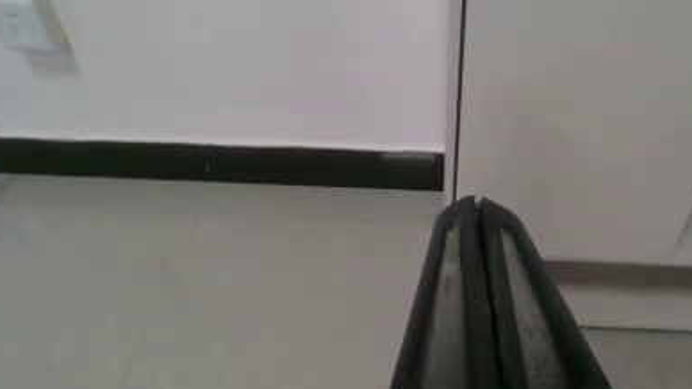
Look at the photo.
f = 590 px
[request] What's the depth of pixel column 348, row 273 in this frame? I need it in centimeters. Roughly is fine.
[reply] approximately 90 cm
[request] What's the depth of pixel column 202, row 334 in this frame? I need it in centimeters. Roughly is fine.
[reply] approximately 85 cm
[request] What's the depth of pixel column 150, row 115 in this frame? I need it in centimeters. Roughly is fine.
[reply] approximately 102 cm
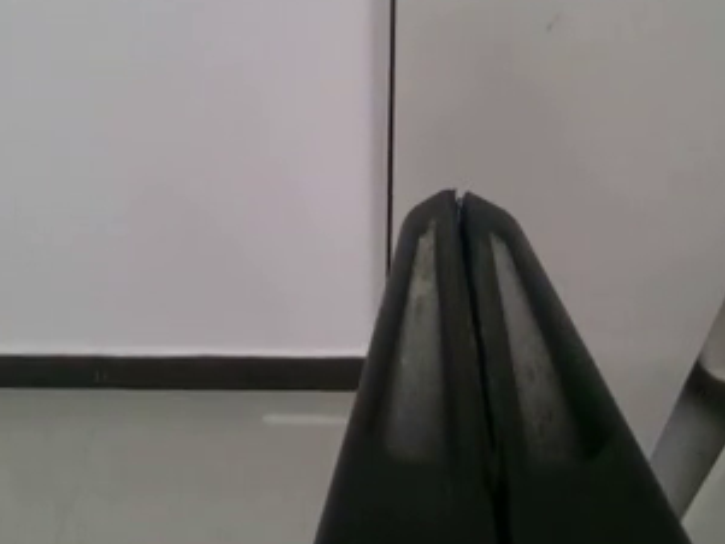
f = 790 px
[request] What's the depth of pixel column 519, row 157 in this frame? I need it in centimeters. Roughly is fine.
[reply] approximately 52 cm
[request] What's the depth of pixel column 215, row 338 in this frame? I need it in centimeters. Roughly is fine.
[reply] approximately 114 cm
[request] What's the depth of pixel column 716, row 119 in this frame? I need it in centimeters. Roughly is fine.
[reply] approximately 50 cm
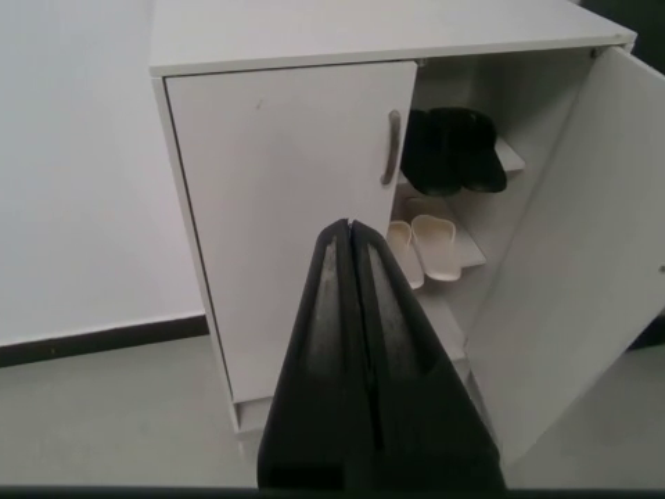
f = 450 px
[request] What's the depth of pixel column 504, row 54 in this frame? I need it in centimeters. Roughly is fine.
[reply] approximately 78 cm
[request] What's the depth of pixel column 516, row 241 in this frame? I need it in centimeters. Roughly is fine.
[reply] approximately 82 cm
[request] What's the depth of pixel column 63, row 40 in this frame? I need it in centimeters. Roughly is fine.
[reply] approximately 66 cm
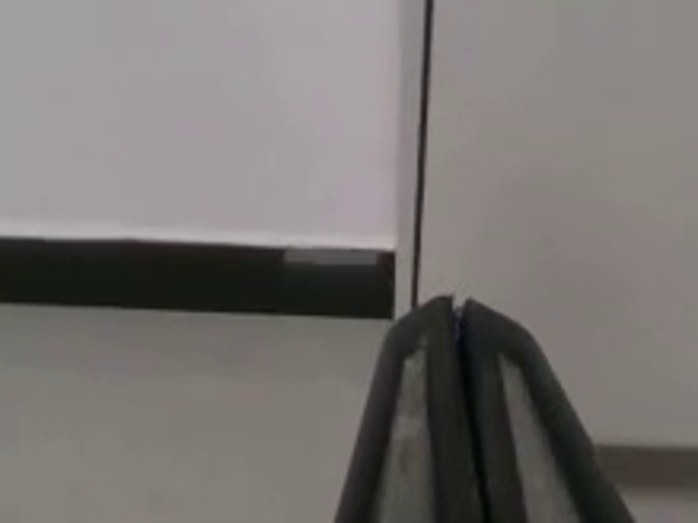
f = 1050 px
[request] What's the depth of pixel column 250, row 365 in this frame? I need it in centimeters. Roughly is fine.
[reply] approximately 96 cm
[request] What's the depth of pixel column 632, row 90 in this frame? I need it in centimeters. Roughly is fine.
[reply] approximately 54 cm
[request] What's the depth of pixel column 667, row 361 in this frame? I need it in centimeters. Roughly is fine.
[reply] approximately 65 cm
